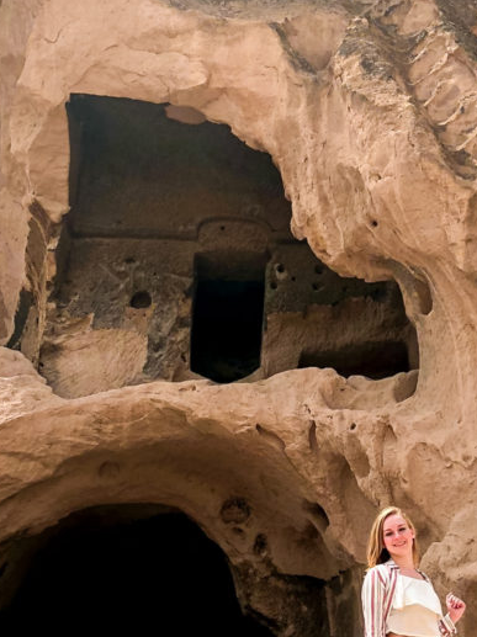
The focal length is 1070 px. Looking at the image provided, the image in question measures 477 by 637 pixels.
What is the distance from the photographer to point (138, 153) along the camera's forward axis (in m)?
12.1

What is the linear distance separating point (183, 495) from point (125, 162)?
3862 mm

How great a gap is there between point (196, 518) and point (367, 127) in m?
4.33

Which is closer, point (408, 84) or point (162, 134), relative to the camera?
point (408, 84)

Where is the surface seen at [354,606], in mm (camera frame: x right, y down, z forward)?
(1059, 2632, 9730)

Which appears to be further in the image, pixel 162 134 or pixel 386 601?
pixel 162 134

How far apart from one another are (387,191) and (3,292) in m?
6.59

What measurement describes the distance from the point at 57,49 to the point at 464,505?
5905mm

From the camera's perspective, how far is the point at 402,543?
150 inches

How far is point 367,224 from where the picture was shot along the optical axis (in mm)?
8785

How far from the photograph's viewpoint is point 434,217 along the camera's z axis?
26.6ft

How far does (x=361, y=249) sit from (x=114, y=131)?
4.16 metres

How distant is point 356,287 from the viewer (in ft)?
36.4

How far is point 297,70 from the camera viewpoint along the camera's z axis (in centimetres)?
965

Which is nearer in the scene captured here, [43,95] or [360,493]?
[360,493]

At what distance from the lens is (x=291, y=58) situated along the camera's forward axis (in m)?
9.74

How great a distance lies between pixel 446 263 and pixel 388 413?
1290mm

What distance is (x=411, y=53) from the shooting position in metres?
9.19

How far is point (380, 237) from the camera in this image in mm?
8709

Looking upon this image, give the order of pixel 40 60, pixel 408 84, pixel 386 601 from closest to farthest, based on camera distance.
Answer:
pixel 386 601
pixel 408 84
pixel 40 60

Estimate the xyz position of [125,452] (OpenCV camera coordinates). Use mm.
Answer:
(-1051, 1251, 10046)

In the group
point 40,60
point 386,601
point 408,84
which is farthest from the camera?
point 40,60

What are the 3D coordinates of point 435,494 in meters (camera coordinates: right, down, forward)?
(1.47, 1.32, 7.94)
